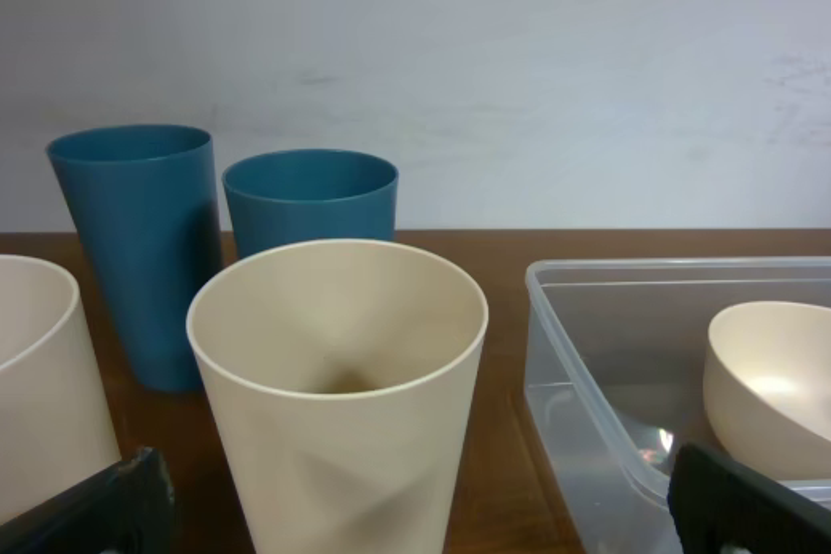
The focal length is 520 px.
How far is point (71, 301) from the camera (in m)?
0.194
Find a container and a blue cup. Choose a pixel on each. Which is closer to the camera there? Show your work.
Container: at (623, 313), depth ≈ 35.9 cm
Blue cup: at (135, 173), depth ≈ 27.9 cm
Depths: 27.9 < 35.9
Closer to the camera: blue cup
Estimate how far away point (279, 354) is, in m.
0.203
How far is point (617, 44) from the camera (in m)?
0.573
